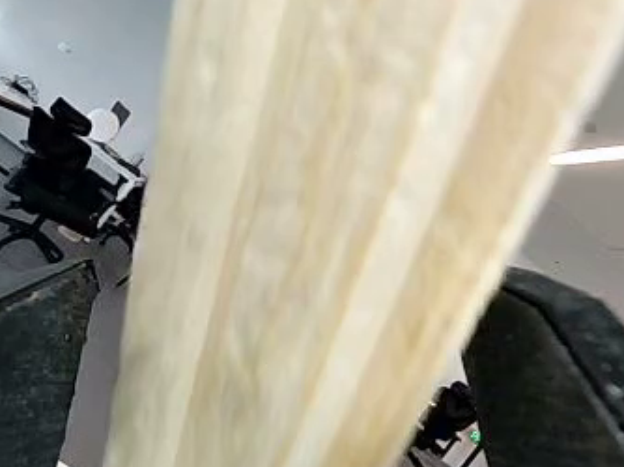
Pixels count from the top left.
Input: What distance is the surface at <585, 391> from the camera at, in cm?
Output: about 6.4 cm
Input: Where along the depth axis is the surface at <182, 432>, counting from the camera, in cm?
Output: about 8.0 cm
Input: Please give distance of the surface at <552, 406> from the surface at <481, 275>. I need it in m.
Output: about 0.020 m
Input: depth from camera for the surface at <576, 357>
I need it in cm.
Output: about 6.7 cm
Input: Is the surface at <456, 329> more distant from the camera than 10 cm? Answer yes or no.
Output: no
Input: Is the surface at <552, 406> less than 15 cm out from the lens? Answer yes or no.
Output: yes
